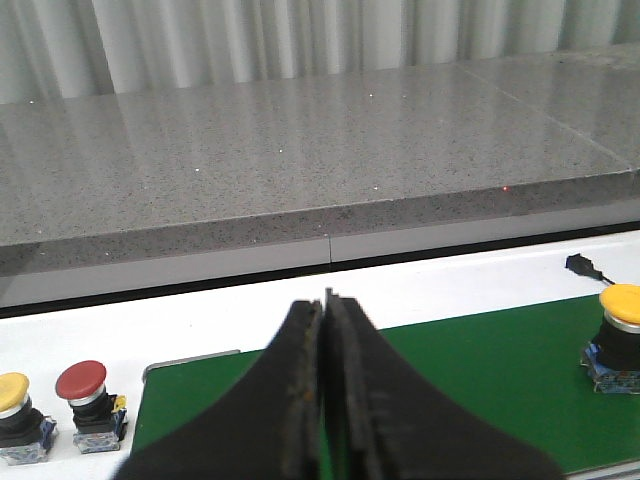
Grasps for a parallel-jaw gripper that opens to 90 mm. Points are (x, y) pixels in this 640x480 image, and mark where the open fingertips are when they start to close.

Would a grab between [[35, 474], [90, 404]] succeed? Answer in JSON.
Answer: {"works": false, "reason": "finger_hits_object"}

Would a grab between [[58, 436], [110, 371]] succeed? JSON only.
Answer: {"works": true}

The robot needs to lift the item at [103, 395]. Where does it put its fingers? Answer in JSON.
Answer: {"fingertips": [[53, 423], [127, 384]]}

